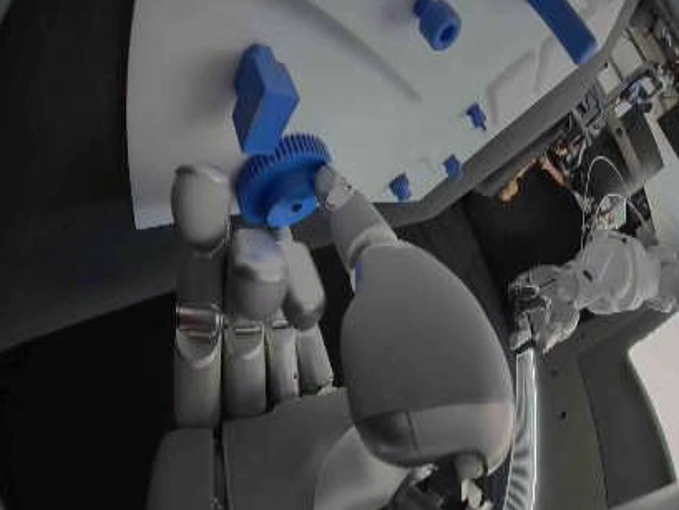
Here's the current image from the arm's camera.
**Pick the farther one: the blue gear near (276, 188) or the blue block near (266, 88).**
blue gear

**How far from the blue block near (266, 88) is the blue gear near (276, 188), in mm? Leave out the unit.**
66

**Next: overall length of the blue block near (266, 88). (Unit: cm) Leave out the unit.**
3.1

